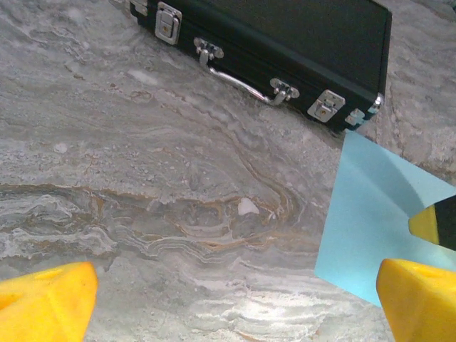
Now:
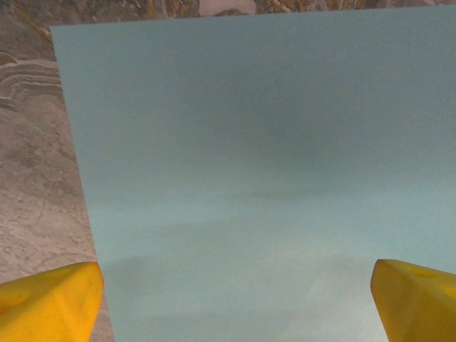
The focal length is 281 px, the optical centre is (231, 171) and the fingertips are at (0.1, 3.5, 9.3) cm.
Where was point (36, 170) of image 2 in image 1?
[164, 293]
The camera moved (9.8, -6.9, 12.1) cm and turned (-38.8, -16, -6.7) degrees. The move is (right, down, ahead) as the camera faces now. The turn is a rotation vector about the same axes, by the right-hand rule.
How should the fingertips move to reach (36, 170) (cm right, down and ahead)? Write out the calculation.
Match in image 1: (164, 293)
Lens distortion: small
With the camera's turn undone = (164, 293) rotated by (38.8, 16, 6.7) degrees = (246, 89)
Disparity in x = 246 - 36 = 210 px
Pixels from centre = 246 - 231 = 15 px
Depth = (focal length · move right - pixels from centre · move ahead) / disparity = (281 · 9.8 - 15 · 12.1) / 210 = (2753.8 - 181.5) / 210 = 2572.3 / 210 = 12.2 cm
Right of the camera = (x - centre x) · depth / focal length = (36 - 231) · 12.2 / 281 = -8.5 cm
Down from the camera = (y - centre y) · depth / focal length = (170 - 171) · 12.2 / 281 = 0.0 cm
From the fingertips = (right, down, depth) - fingertips = (-8.5, 0.0, 12.2) - (0.1, 3.5, 9.3) = (-8.6, -3.5, 2.9) cm
Between the fingers? no
